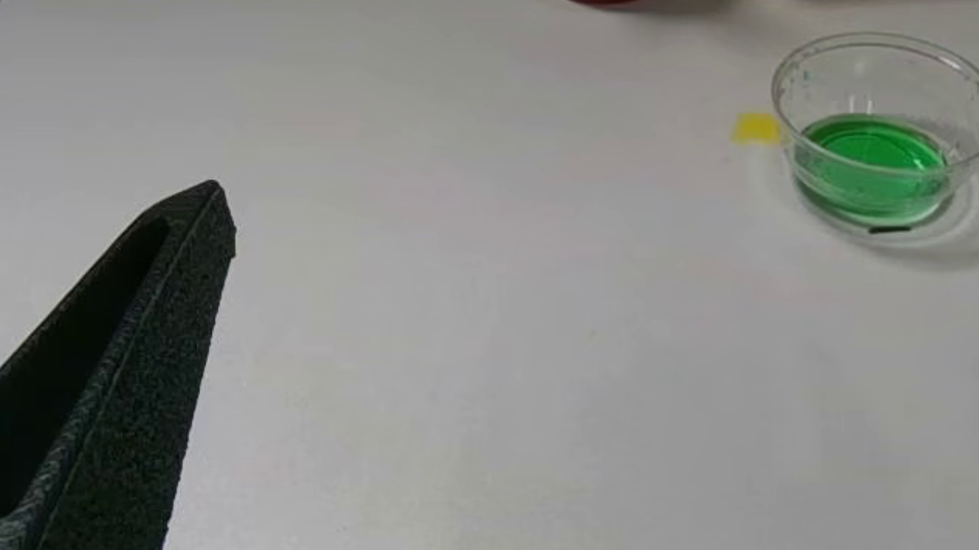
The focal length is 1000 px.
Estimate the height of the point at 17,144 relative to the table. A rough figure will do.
Its height is 0cm.
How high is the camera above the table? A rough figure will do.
The camera is at 28cm.
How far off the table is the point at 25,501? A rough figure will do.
It's 21cm up.
